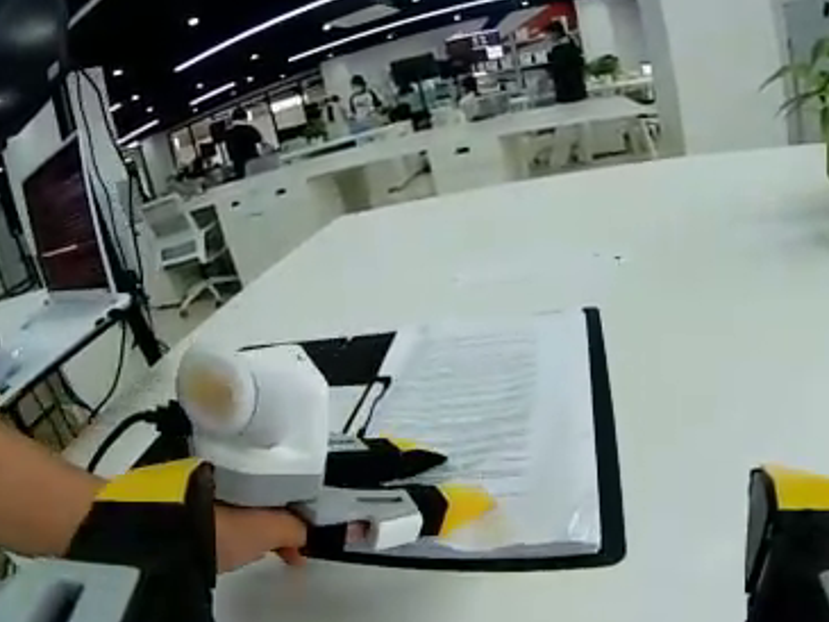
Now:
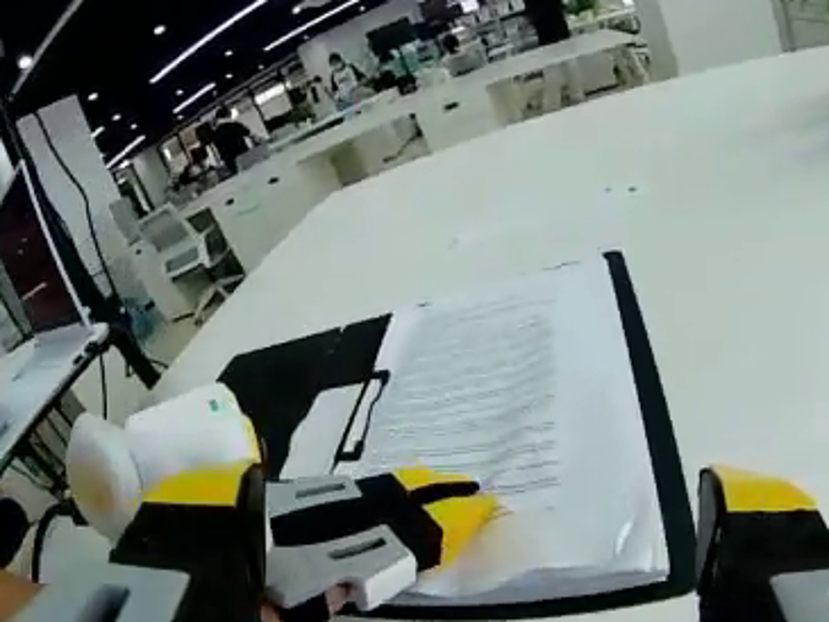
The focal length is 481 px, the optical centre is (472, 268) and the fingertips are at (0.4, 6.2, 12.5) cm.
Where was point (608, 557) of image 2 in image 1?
[562, 533]
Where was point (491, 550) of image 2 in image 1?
[471, 521]
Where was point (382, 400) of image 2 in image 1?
[384, 400]
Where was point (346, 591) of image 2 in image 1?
[364, 527]
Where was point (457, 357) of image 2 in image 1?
[451, 374]
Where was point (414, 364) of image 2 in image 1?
[413, 374]
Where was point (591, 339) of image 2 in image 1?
[563, 373]
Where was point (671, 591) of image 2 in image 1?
[602, 561]
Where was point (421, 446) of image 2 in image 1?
[415, 437]
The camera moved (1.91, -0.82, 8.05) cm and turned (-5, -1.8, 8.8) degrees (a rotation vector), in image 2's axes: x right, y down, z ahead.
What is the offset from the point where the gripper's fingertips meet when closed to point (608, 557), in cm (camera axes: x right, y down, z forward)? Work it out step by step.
Match in image 1: (562, 533)
Lens distortion: too large to triangulate
Depth by eye ≈ 18.3 cm
Right of the camera ≈ 6.2 cm
Down from the camera ≈ 13.1 cm
Offset = (right, down, depth) - fingertips = (6.2, 13.1, 18.3) - (0.4, 6.2, 12.5) = (5.8, 6.9, 5.8) cm
If I closed now, would that point be between the fingertips? no
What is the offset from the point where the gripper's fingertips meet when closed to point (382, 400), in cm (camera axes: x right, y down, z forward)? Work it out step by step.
Match in image 1: (384, 400)
Lens distortion: small
Corrected for the turn = (384, 400) rotated by (5, 1.8, -8.8) degrees = (419, 366)
Parallax in x = 419 - 382 = 37 px
Pixels from centre = 419 - 472 = -53 px
Depth = (focal length × move right - pixels from centre × move ahead) / parallax = (481 × 1.91 - (-53) × 8.05) / 37 = (918.71 - (-426.65)) / 37 = 1345.36 / 37 = 36.4 cm
Right of the camera ≈ -7.1 cm
Down from the camera ≈ 10.4 cm
Offset = (right, down, depth) - fingertips = (-7.1, 10.4, 36.4) - (0.4, 6.2, 12.5) = (-7.5, 4.2, 23.9) cm
If I closed now, would that point be between the fingertips? no
